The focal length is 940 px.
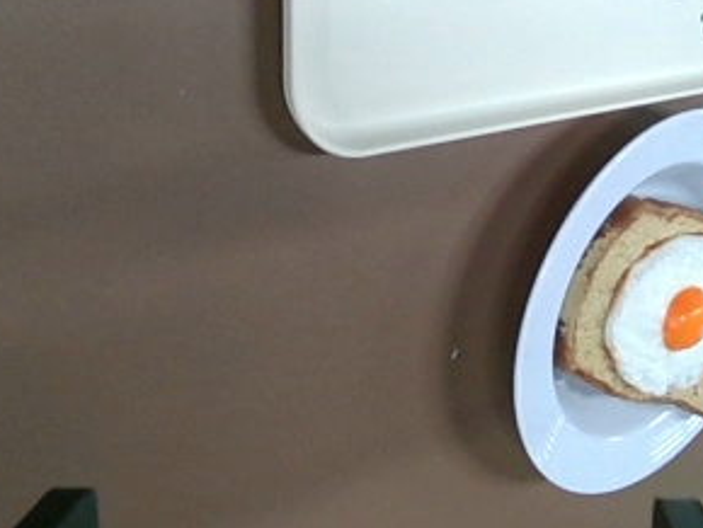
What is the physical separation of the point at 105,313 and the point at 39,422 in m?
0.045

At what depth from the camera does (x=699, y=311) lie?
489 millimetres

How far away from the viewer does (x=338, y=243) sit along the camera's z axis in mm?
397

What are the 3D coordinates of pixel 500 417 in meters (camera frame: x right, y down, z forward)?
(0.080, 0.081, 0.500)

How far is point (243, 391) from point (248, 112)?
11.7 cm

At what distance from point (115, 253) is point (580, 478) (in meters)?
0.288

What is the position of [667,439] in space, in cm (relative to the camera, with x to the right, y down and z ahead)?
(18.6, 10.3, 54.5)

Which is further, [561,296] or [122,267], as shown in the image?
[561,296]

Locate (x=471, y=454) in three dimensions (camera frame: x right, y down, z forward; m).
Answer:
(0.063, 0.099, 0.496)

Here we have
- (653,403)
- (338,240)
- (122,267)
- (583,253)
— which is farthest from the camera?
(653,403)

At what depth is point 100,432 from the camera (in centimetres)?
36.5

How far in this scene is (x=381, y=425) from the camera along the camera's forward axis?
450 mm

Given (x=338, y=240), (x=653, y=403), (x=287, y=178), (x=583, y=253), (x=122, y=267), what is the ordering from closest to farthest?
(x=122, y=267), (x=287, y=178), (x=338, y=240), (x=583, y=253), (x=653, y=403)

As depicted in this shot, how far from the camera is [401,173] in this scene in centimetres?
40.3

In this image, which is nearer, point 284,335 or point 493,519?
point 284,335

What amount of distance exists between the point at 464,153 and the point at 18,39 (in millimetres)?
198

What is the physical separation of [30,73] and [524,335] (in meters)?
0.245

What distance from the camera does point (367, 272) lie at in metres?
0.412

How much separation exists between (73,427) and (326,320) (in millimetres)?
109

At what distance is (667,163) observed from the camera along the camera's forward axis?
0.459 metres

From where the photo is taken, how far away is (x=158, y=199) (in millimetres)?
344

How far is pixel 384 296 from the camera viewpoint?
0.422m

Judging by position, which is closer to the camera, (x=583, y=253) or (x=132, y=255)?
(x=132, y=255)
